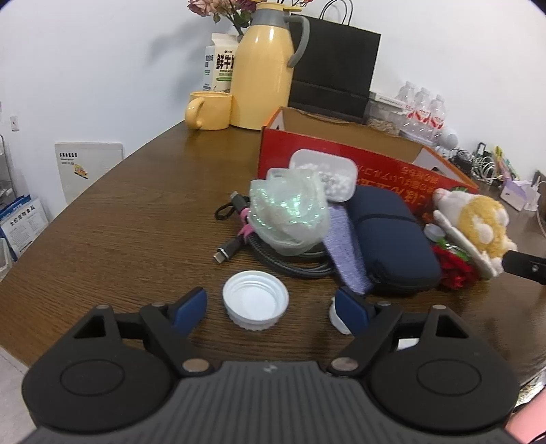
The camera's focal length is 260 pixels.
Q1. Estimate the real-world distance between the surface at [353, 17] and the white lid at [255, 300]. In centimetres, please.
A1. 84.8 cm

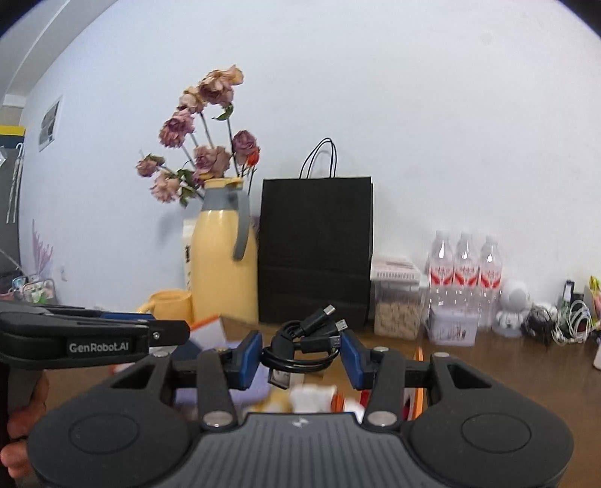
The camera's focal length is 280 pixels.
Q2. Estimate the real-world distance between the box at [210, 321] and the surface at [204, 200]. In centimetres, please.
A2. 24.3 cm

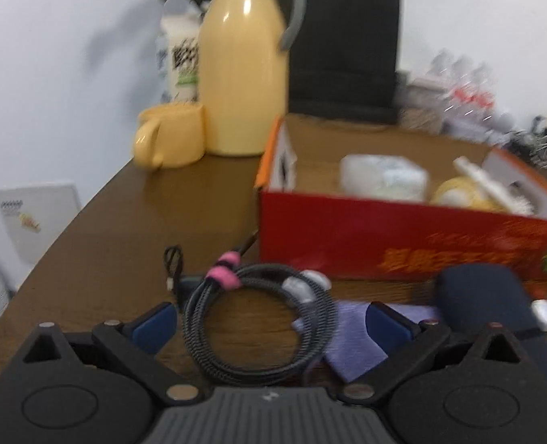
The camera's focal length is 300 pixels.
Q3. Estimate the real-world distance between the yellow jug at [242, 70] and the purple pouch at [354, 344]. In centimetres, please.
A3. 36.9 cm

